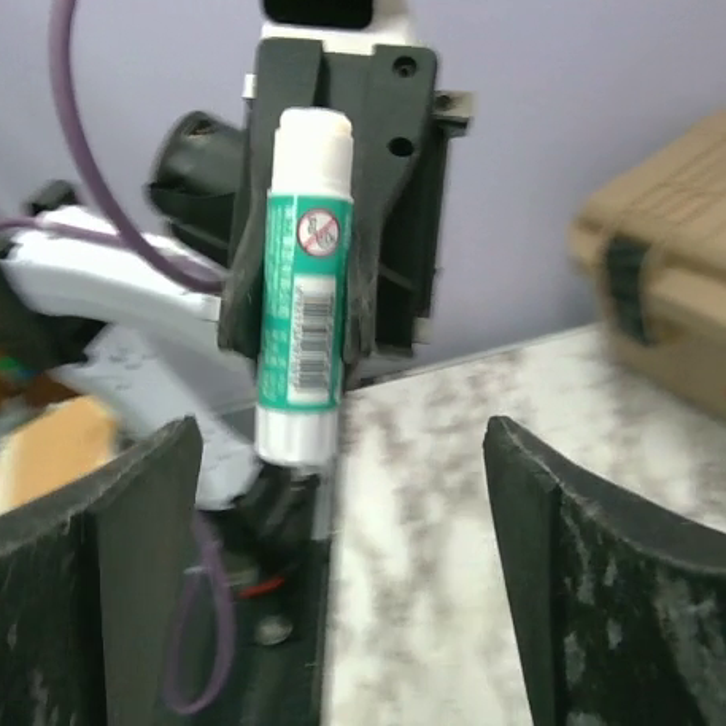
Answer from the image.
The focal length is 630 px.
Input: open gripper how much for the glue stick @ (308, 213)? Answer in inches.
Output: 0.7 in
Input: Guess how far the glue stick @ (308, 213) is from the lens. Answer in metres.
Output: 0.133 m
